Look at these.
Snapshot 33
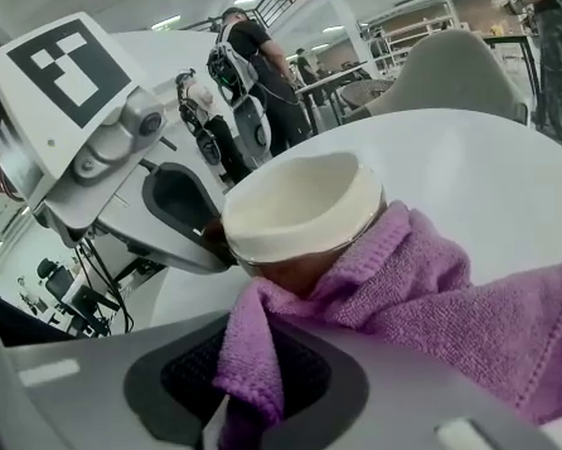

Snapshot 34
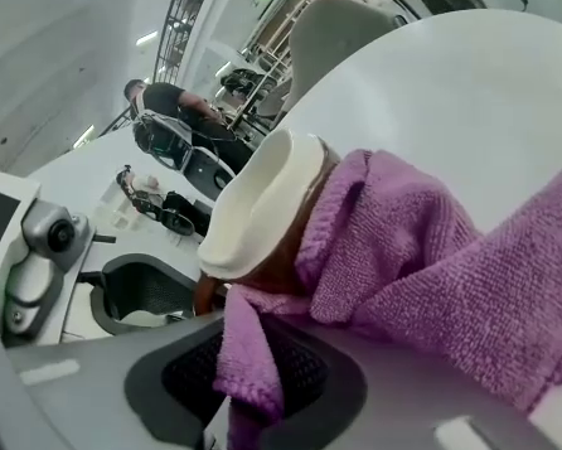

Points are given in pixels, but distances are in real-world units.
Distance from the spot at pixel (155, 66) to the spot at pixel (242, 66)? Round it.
270 cm

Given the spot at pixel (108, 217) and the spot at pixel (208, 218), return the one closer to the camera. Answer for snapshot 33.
The spot at pixel (108, 217)

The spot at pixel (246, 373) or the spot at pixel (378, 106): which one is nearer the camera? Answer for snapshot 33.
The spot at pixel (246, 373)

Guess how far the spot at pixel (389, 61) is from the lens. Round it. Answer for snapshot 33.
319 cm

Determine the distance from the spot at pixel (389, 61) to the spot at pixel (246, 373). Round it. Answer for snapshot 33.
541 cm

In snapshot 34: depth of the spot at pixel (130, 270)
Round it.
10 cm

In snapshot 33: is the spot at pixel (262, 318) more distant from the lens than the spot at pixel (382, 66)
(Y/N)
N

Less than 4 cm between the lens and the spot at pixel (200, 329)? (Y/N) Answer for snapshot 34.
N

